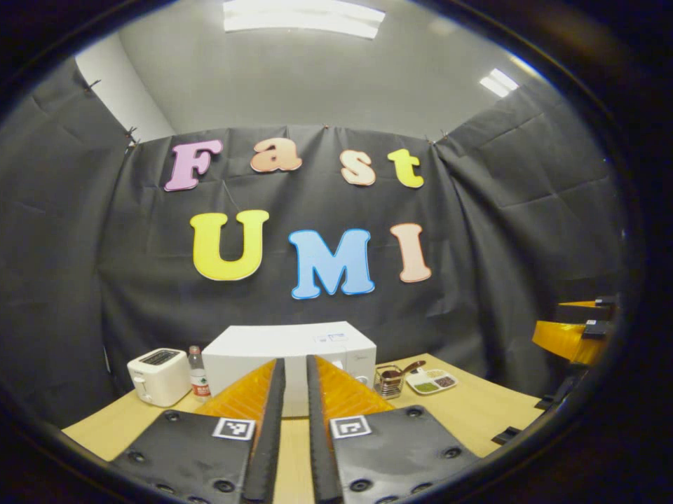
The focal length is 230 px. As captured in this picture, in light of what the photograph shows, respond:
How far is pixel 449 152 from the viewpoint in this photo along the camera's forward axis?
1207mm

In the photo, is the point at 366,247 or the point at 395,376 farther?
the point at 366,247

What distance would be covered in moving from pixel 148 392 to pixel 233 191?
3.222 feet

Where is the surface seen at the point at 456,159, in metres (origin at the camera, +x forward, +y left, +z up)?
(1.152, -0.786, 0.639)

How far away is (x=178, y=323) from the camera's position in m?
0.702

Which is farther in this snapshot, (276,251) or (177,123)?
(177,123)

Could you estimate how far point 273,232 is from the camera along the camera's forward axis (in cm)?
91.6

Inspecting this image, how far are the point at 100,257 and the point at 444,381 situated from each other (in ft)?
5.092

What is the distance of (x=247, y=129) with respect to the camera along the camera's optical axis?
3.430ft

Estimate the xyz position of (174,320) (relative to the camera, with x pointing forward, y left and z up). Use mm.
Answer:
(700, 646, -324)

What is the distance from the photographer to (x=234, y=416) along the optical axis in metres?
0.064

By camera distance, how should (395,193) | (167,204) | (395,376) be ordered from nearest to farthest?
1. (395,376)
2. (167,204)
3. (395,193)

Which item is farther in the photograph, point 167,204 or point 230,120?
point 230,120

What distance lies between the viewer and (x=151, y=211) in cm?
76.1

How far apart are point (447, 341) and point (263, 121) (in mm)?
2996

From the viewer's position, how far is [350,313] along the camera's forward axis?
0.909m

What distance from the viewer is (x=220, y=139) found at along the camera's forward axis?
3.230 ft

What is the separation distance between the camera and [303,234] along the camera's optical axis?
0.946 m

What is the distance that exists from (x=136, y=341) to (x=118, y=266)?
0.406 meters

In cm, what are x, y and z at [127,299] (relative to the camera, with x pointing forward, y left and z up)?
(63.0, 88.0, -23.6)

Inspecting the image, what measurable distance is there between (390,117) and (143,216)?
2786mm

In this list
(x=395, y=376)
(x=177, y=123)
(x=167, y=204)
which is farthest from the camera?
(x=177, y=123)

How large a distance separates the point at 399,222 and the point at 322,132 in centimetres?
73.1
